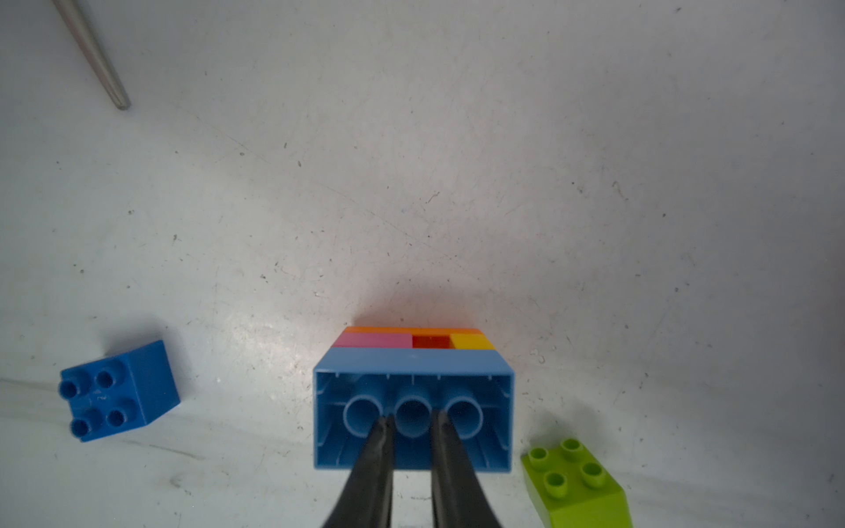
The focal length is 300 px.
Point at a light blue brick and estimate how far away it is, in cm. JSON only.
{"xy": [414, 361], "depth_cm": 10.5}
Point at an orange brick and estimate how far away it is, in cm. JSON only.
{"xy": [412, 330], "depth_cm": 13.7}
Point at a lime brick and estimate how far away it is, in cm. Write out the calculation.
Position in the image: (575, 484)
Edge pixels: (535, 498), (615, 480)
Apparent span = √((615 - 535)² + (498 - 480)²) = 82 px
Real span ≈ 3.3 cm
Distance from the camera = focal length · real span / apparent span = 300 · 3.3 / 82 = 12.1 cm
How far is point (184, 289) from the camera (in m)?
0.14
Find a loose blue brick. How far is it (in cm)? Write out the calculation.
Position in the image: (119, 390)
Edge pixels: (108, 358), (130, 429)
Apparent span = √((130 - 108)² + (429 - 358)²) = 74 px
Real span ≈ 3.0 cm
Distance from the camera = focal length · real span / apparent span = 300 · 3.0 / 74 = 12.2 cm
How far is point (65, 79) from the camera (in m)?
0.14
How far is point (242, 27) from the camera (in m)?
0.14
